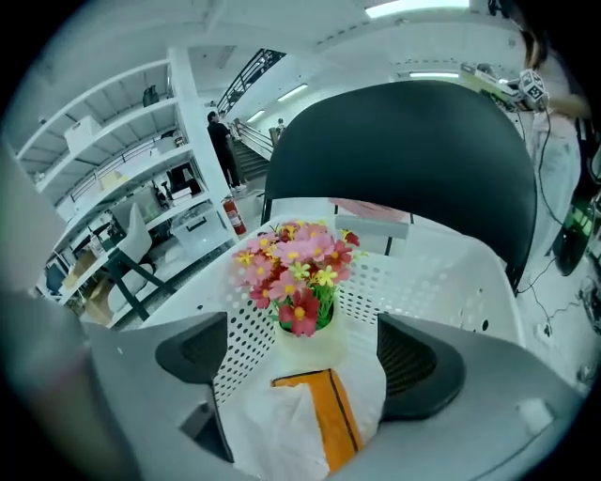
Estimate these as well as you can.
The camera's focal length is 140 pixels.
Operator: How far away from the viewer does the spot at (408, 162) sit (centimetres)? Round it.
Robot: Approximately 13cm.
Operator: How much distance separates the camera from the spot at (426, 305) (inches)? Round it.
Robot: Approximately 5in.
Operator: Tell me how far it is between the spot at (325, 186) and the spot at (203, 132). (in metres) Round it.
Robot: Approximately 1.67m.
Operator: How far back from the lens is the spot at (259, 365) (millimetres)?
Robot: Approximately 202mm.
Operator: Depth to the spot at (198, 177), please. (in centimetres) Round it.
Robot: Approximately 130cm.
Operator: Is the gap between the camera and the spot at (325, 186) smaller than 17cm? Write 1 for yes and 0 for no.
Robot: 0
